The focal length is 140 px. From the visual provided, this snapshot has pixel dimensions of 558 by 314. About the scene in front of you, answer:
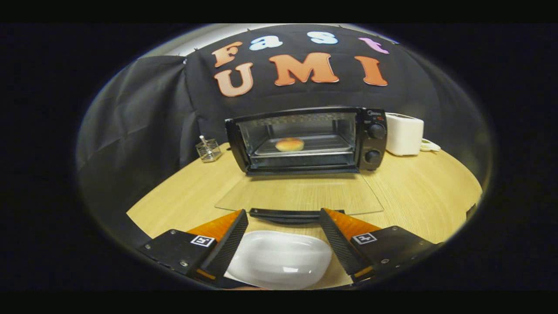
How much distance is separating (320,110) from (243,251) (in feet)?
1.029

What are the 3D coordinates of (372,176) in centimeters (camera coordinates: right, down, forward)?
(22.1, 4.0, 30.0)

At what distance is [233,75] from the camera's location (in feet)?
2.209

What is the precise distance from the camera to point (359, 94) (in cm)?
60.5

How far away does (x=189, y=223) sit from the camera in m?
0.236

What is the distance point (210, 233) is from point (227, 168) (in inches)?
17.02

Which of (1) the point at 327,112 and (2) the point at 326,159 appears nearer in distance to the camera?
(1) the point at 327,112

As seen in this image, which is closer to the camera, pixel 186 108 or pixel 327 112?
pixel 327 112

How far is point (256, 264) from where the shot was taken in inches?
5.81

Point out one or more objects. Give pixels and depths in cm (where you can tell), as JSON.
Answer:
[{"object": "metal tray", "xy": [324, 145], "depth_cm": 35.6}, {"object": "dark handle", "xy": [285, 214], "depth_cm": 20.0}, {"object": "wooden table", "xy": [419, 192]}, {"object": "empty white dish", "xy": [279, 259]}, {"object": "white appliance", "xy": [404, 134]}, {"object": "black toaster oven", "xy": [305, 139]}]

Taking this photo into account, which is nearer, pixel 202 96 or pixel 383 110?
pixel 383 110

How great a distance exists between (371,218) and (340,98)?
696 mm

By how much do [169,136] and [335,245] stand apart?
3.559ft

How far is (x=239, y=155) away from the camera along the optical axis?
350 mm

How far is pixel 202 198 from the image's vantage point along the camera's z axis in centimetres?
33.2

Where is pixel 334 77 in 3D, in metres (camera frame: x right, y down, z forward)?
(0.269, -0.515, 0.587)

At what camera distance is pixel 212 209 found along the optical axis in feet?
0.923

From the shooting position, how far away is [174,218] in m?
0.250
